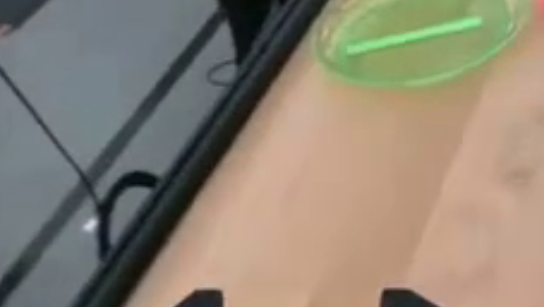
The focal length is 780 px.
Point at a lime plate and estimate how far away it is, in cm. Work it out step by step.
Location: (425, 20)
Edge pixels: (322, 27), (521, 27)
Size in pixels = 521 - 322 = 199 px
Real size ≈ 15.5 cm
Depth = focal length · real size / size in pixels = 780 · 15.5 / 199 = 60.8 cm
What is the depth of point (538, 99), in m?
0.488
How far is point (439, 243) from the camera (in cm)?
43.0
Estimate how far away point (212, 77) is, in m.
2.349
